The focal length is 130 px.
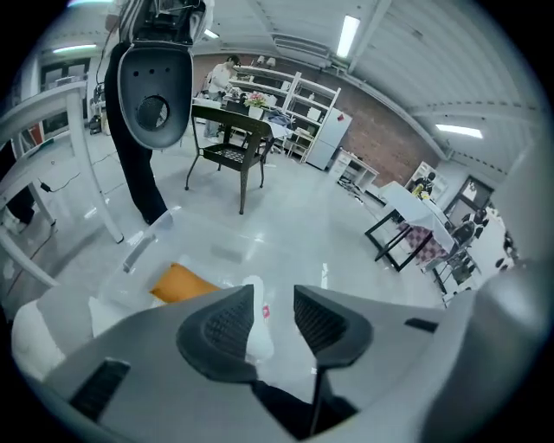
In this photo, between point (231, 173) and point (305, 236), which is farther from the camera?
point (231, 173)

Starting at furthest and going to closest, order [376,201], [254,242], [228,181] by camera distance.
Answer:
[376,201], [228,181], [254,242]

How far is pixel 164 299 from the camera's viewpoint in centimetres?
37.3

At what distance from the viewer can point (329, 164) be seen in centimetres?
348.3

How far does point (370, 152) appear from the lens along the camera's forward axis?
3.088m

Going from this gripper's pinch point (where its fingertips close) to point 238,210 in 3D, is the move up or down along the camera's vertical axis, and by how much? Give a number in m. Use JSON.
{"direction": "up", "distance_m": 0.144}

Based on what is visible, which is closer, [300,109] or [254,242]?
[254,242]

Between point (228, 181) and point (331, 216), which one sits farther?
point (331, 216)

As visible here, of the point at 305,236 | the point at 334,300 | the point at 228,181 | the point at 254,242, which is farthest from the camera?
the point at 228,181

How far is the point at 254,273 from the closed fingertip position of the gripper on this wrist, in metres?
0.538

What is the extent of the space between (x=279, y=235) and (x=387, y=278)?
1.283 m

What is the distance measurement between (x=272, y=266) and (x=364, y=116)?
4.432 meters

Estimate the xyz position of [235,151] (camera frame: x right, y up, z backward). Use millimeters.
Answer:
(-375, 647, -1094)

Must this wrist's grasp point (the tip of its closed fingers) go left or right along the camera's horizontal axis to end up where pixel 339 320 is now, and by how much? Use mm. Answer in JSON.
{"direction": "right", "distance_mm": 24}

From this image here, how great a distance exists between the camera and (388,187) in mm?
1223

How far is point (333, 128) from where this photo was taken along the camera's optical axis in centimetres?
260.9

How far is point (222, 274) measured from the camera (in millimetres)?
574

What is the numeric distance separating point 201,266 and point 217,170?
120.0 cm

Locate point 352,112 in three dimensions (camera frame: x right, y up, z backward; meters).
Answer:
(2.080, 2.980, -2.612)

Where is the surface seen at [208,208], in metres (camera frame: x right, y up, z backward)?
(-0.513, 0.099, -0.927)

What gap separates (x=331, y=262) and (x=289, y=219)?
0.516 meters

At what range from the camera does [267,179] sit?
5.346 ft

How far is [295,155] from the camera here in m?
3.331

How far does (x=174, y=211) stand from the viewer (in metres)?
0.460

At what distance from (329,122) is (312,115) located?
42.5 cm

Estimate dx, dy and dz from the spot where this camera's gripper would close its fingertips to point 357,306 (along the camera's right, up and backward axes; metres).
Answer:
(0.033, 0.011, 0.057)

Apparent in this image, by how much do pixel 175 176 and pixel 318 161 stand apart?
3218 millimetres
